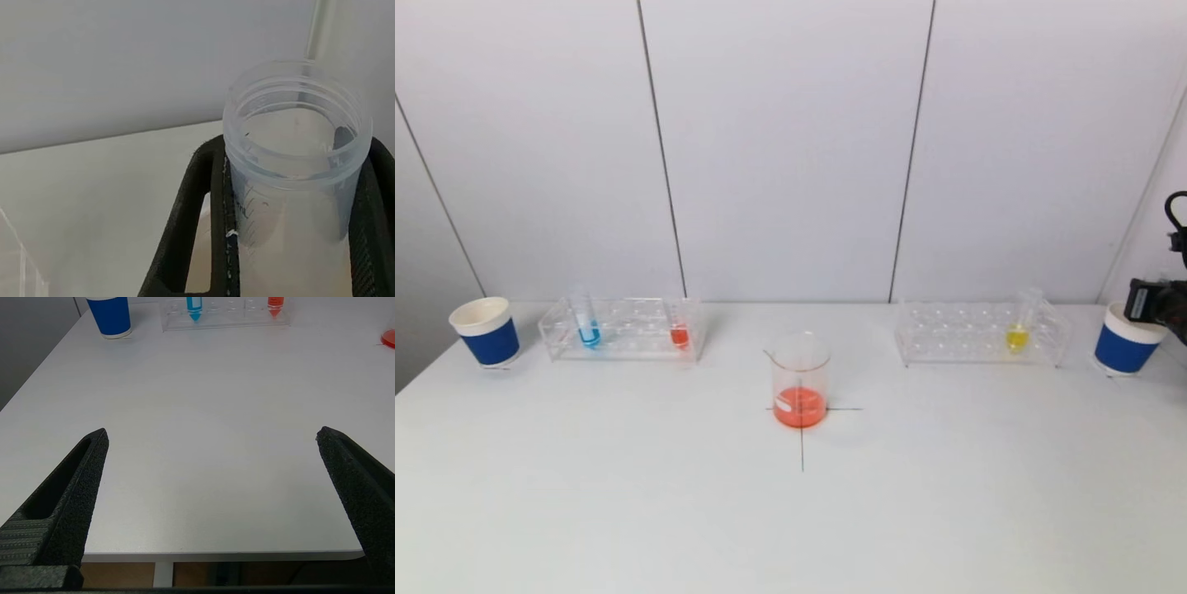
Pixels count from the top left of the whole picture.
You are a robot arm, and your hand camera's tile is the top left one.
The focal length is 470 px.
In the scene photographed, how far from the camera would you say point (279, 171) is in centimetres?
10.0

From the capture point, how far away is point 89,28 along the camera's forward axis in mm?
271

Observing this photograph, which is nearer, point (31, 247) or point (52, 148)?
point (31, 247)

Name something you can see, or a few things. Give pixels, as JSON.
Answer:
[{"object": "clear test tube", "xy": [296, 191]}]

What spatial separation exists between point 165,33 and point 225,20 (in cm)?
3.6

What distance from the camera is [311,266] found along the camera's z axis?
11.7 centimetres

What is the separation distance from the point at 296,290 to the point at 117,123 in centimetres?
22.4

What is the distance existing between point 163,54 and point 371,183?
212mm

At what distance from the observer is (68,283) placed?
0.818 ft

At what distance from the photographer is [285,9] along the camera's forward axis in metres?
0.292

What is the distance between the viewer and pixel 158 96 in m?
0.316

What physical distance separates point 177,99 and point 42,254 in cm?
12.9

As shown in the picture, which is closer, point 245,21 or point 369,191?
point 369,191

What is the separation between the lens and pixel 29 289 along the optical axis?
23.1 centimetres

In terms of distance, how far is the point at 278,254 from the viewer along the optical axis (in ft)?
0.376

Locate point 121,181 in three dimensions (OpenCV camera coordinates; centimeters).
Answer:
(-4.6, 2.0, 29.5)

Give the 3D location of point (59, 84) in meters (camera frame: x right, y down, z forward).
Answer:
(-0.081, -0.038, 0.292)

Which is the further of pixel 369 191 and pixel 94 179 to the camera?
pixel 94 179
